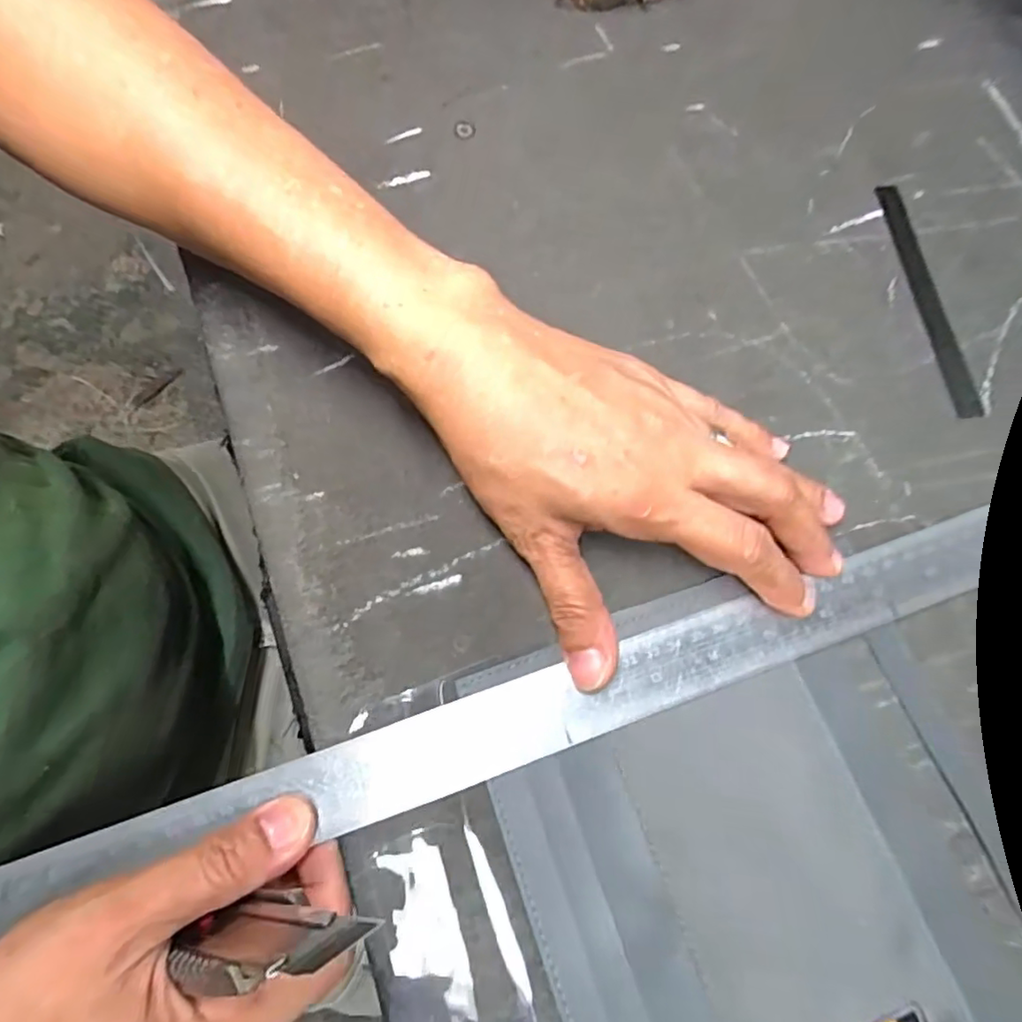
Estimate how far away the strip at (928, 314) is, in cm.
30.0
